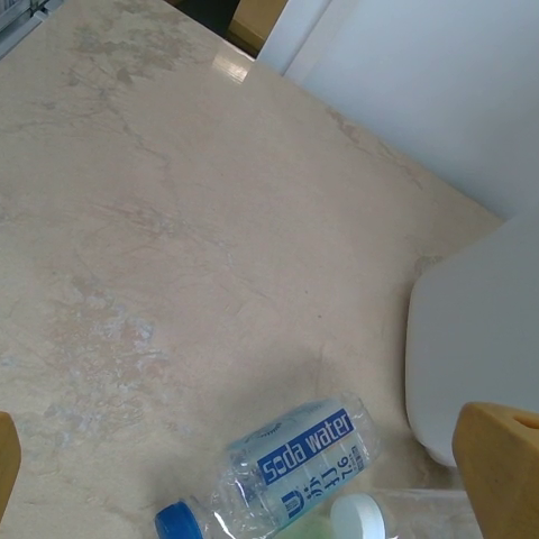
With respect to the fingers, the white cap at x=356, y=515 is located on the right.
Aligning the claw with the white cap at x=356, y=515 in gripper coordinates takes 85 mm to the right and 207 mm down.
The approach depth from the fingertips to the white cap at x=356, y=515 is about 120 mm.
